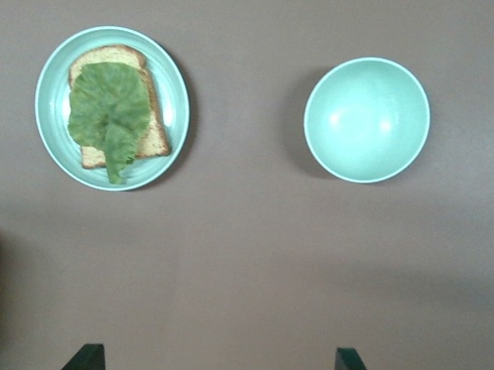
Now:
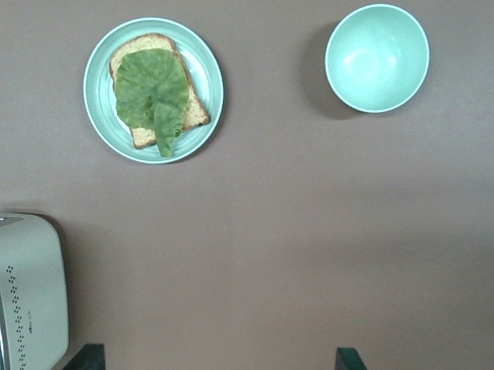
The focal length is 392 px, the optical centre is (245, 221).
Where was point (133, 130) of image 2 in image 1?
[83, 148]
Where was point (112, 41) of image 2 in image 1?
[76, 46]
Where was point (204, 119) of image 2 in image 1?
[162, 150]
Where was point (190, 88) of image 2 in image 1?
[152, 113]
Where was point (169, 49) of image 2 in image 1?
[136, 66]
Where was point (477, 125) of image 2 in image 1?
[476, 214]
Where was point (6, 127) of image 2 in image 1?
out of view
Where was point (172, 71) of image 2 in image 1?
[134, 91]
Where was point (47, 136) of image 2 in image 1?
out of view
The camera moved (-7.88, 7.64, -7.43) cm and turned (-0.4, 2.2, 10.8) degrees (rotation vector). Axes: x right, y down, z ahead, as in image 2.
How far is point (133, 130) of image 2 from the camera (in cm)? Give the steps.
In image 1: (83, 148)
Lens distortion: small
Corrected for the turn = (83, 148) rotated by (0.4, -2.2, -10.8) degrees = (54, 178)
Parallax in x = 54 - 133 = -79 px
Pixels from centre = 54 - 245 = -191 px
Depth = (focal length * move right - pixels from centre * move ahead) / parallax = (392 * (-7.88) - (-191) * (-7.43)) / (-79) = (-3088.96 - 1419.13) / (-79) = -4508.09 / (-79) = 57.1 cm
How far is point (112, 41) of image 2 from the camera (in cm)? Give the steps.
In image 1: (76, 46)
Lens distortion: small
Corrected for the turn = (76, 46) rotated by (0.4, -2.2, -10.8) degrees = (26, 76)
Parallax in x = 26 - 112 = -86 px
Pixels from centre = 26 - 245 = -219 px
Depth = (focal length * move right - pixels from centre * move ahead) / parallax = (392 * (-7.88) - (-219) * (-7.43)) / (-86) = (-3088.96 - 1627.17) / (-86) = -4716.13 / (-86) = 54.8 cm
